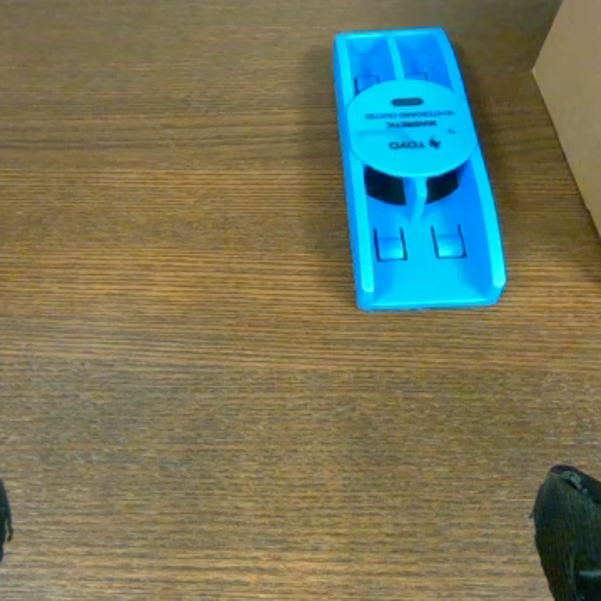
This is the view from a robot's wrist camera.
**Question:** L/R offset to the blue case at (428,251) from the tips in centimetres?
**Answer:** right: 5.7

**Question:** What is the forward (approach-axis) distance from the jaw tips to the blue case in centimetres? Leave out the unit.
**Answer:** 12.3

